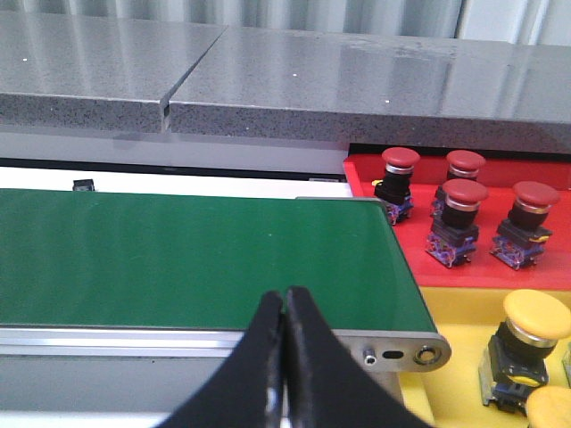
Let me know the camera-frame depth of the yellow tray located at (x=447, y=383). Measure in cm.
Around 30.2 cm
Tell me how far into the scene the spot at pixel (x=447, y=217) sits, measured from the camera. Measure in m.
Around 0.401 m
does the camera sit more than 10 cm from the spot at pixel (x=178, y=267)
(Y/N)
Y
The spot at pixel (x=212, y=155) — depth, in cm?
Around 55.2 cm
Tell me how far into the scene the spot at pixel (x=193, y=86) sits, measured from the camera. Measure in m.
Around 0.561 m
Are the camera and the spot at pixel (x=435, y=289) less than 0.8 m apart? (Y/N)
Y
